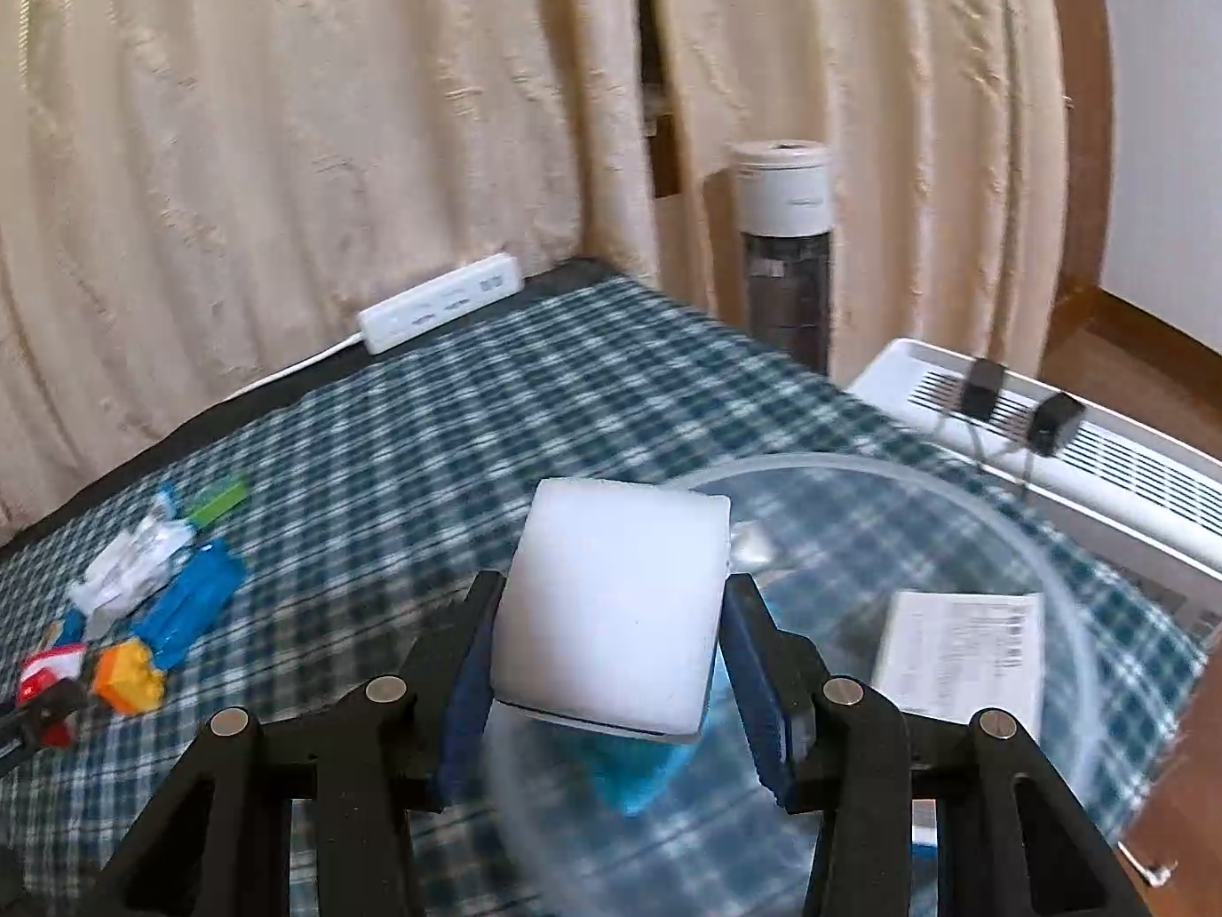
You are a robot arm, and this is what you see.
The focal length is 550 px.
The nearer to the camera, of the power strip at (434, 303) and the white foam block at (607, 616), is the white foam block.
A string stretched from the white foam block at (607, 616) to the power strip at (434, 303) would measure 0.522 m.
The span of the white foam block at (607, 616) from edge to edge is 0.045 m.
